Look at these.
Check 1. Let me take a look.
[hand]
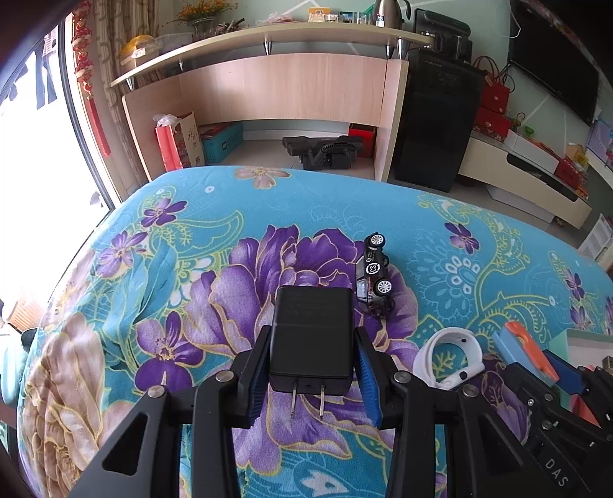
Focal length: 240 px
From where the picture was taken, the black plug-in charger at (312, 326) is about 4.2 in away.
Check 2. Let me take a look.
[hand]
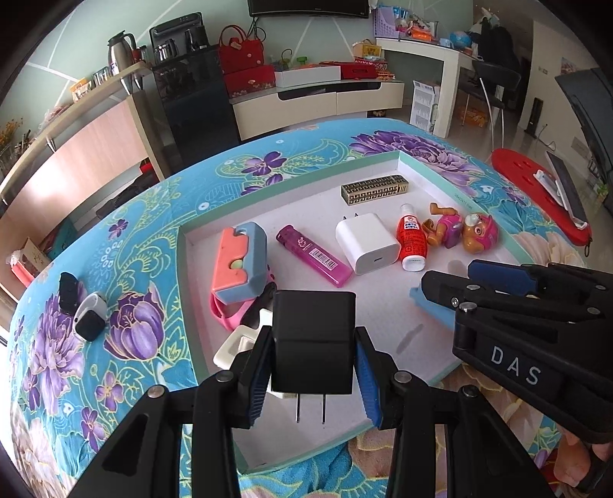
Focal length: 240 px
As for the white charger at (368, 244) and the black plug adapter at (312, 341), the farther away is the white charger.
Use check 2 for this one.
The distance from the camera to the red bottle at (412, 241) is 7.3 in.
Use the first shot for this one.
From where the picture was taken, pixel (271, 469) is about 4.2 in away.
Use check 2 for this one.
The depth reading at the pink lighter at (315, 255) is 7.8 in.
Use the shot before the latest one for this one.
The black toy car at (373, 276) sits 6.7 in from the camera.
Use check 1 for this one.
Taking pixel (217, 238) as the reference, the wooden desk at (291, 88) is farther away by 28.9 in.
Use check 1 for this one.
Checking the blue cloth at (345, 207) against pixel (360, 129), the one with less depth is the blue cloth at (345, 207).
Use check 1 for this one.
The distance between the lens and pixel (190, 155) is 39.9 in.
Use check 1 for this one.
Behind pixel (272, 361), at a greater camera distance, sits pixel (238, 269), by 4.2 in.
